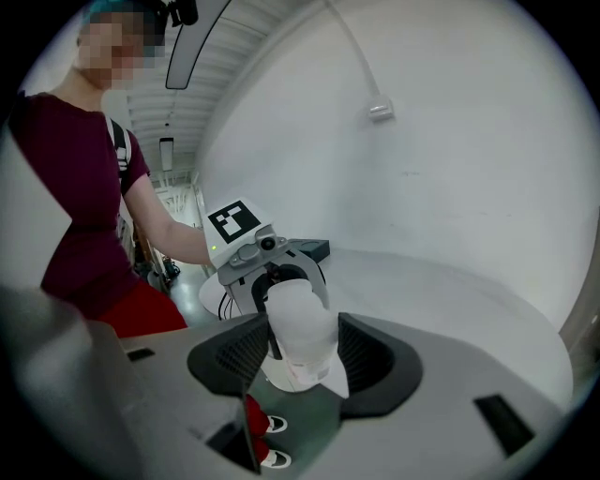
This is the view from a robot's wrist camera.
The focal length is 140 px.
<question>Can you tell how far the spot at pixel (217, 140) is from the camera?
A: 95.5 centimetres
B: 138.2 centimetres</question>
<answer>B</answer>
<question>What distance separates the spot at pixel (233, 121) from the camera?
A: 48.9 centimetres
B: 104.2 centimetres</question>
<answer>B</answer>
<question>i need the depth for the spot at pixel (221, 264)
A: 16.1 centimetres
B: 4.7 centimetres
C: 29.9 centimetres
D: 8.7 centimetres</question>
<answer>A</answer>
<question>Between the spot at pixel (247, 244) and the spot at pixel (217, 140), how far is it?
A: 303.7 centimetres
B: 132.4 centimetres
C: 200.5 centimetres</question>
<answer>C</answer>
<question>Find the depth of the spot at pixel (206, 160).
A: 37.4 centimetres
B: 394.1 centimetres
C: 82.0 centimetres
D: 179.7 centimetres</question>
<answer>D</answer>
